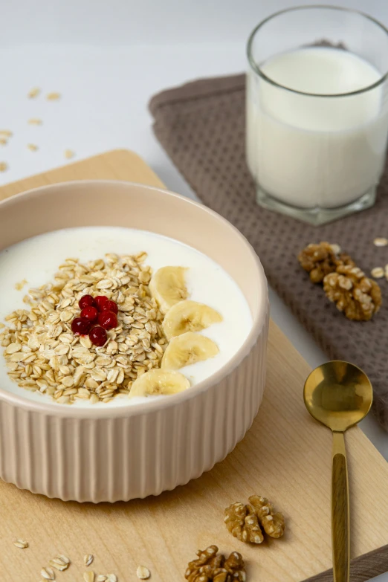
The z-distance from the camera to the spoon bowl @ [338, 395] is 26 in.
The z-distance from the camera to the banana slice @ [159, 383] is 24 in.
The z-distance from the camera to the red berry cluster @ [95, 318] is 25 in.
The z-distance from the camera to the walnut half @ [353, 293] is 29 in.
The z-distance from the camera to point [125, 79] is 37 in.
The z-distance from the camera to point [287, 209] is 32 in.
